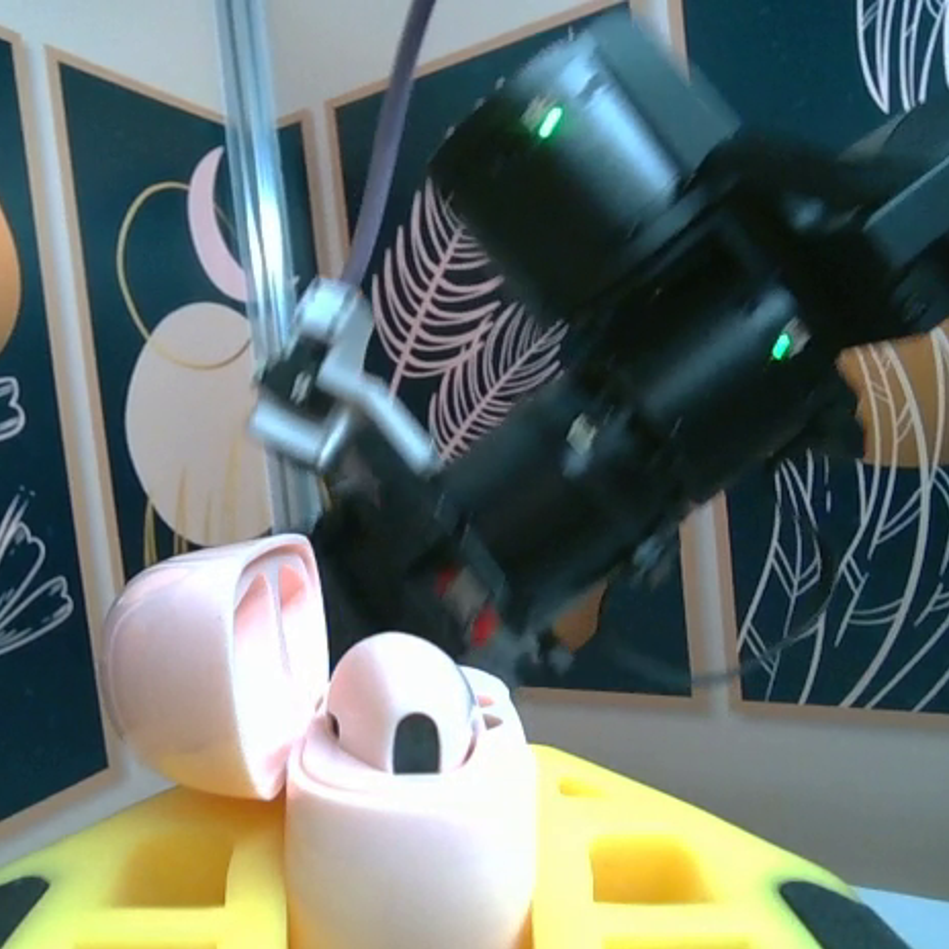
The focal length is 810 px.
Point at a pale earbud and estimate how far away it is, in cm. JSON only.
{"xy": [401, 706], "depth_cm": 6.2}
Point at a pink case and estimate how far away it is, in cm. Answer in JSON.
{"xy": [412, 868], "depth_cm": 5.6}
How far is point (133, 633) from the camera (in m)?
0.07
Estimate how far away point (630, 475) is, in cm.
21.4
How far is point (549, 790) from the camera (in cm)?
7.6
